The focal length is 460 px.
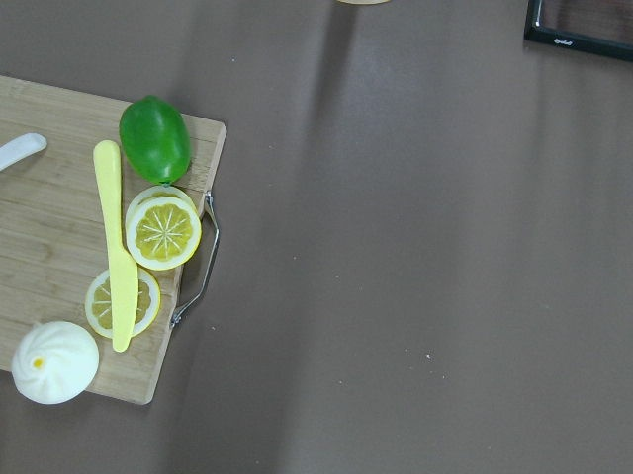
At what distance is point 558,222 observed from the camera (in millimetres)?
396

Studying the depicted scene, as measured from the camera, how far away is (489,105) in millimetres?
417

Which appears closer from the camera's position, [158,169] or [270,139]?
[158,169]

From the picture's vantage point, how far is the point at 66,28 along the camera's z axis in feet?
1.413

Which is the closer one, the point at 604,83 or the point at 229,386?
the point at 229,386

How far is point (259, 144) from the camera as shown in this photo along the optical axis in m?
0.410

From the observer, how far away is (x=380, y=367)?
37.3 centimetres

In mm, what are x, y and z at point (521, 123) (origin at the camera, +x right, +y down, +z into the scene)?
(184, -101, 413)

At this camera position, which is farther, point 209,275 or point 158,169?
point 209,275

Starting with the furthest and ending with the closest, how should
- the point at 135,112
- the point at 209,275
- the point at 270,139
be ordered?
1. the point at 270,139
2. the point at 209,275
3. the point at 135,112

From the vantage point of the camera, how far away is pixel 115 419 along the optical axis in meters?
0.364

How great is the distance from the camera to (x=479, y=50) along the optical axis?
16.82 inches

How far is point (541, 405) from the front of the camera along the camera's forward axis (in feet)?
1.206

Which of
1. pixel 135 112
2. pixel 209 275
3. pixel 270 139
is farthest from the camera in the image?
pixel 270 139

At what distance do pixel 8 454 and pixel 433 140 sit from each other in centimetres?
43.7

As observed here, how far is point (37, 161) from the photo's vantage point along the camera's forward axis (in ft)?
1.273

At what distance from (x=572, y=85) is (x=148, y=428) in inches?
18.65

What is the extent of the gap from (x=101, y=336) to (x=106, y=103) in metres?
0.200

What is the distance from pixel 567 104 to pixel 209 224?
341 mm

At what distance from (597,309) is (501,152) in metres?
0.156

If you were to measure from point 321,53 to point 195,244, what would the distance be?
21.4cm

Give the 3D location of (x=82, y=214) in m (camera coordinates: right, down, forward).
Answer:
(-0.195, -0.017, 0.379)

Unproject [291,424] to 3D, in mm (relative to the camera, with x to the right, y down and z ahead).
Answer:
(-21, 151, 364)
